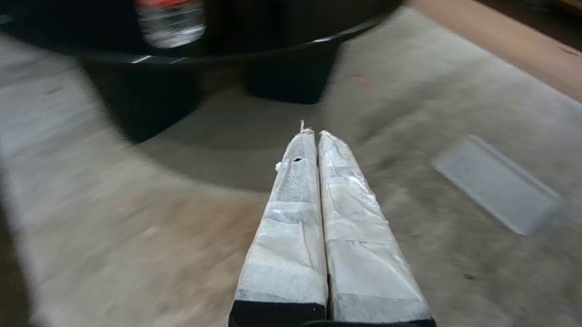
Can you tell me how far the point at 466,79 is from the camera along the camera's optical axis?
1.23m

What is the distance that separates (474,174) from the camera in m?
0.96

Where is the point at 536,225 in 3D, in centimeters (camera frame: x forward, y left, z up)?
(87.7, -57.0, -14.5)

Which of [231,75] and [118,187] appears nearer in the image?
[118,187]

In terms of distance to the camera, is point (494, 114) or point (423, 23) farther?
point (423, 23)

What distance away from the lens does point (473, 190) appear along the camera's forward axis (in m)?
0.93

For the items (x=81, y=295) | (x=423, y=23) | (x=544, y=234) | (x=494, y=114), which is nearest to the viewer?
(x=81, y=295)

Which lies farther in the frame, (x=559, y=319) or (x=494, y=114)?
(x=494, y=114)

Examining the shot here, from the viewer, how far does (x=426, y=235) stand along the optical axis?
0.84 meters

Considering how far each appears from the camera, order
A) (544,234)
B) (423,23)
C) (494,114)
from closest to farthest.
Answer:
(544,234), (494,114), (423,23)

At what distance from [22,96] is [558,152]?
5.031ft

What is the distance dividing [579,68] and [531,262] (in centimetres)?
90.1

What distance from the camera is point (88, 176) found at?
88.7 centimetres

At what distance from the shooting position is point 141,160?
930 millimetres

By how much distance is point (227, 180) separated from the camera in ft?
2.97

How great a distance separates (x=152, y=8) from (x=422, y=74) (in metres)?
0.99

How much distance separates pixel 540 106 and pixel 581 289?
0.61 m

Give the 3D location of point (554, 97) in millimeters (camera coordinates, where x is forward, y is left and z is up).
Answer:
(1205, -840, 210)

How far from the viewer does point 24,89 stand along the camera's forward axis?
1080 mm

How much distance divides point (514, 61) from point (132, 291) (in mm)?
1401

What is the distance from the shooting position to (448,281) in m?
0.78

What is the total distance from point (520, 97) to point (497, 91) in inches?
2.75

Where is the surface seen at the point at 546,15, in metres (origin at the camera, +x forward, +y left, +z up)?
(1.556, -1.056, 0.615)
